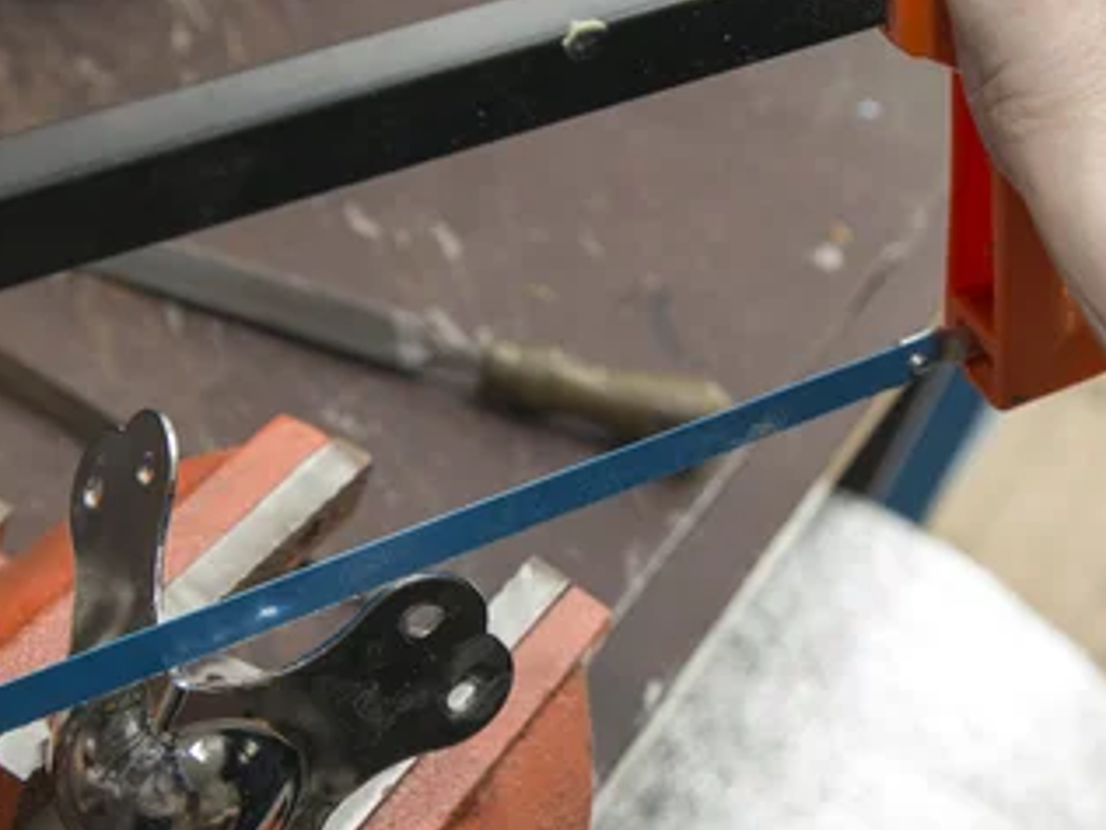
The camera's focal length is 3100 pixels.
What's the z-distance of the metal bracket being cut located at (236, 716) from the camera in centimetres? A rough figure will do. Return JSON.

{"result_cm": 57}

